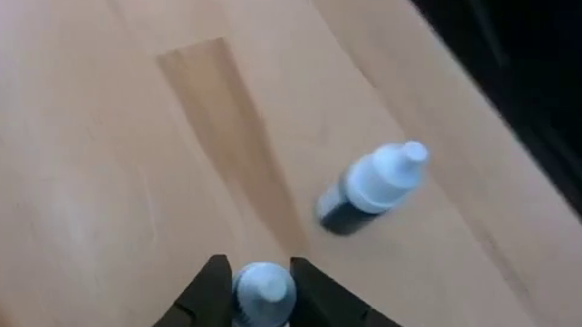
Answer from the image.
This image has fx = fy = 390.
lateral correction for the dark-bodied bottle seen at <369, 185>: right
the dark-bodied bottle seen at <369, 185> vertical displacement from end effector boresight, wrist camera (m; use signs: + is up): 0.026
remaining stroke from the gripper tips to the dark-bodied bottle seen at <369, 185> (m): 0.006
